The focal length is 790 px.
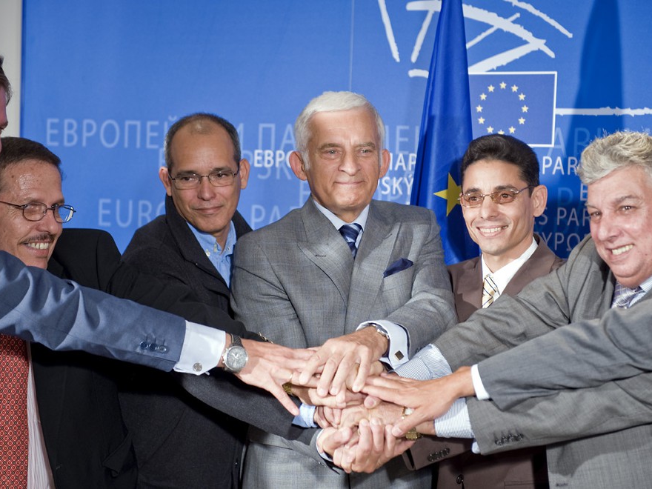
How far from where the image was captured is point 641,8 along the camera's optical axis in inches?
170

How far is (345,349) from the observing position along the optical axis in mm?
2566

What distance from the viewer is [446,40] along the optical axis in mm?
4135

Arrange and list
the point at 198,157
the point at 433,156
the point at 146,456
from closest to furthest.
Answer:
the point at 146,456 → the point at 198,157 → the point at 433,156

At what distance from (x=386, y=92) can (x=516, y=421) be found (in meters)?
2.62

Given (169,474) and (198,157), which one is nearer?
(169,474)

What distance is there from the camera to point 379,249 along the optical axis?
9.15 feet

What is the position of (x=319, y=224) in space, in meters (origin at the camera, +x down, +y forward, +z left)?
(-0.07, 2.82, 0.02)

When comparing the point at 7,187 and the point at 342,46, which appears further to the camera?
the point at 342,46

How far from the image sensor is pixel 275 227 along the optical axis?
2.83m

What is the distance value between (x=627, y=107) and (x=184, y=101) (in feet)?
8.32

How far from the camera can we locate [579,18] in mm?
4370

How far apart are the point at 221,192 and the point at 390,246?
0.76 meters

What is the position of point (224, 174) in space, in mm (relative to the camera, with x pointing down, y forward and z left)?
(-280, 3176, 404)

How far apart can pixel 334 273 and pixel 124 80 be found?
2658 mm

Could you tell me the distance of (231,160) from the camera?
126 inches

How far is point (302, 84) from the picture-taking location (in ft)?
15.2

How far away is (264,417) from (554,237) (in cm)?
242

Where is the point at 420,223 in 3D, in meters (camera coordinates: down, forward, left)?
(-0.08, 2.93, -0.35)

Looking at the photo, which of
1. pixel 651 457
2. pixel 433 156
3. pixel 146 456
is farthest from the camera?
pixel 433 156

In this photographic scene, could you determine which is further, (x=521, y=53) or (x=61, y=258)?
(x=521, y=53)

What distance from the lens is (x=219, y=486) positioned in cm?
267

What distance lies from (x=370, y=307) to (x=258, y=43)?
2486mm
